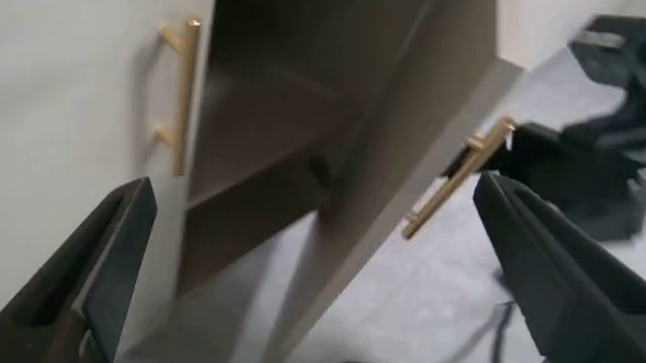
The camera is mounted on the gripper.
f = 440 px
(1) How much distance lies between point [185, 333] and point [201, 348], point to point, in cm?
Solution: about 4.3 cm
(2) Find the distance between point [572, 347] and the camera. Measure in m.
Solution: about 0.087 m
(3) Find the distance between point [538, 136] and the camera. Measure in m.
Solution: about 0.345 m
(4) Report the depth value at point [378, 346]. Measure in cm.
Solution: about 96.6 cm
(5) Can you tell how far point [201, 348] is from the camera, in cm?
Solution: about 82.5 cm
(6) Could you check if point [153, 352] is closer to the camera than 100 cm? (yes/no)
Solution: yes
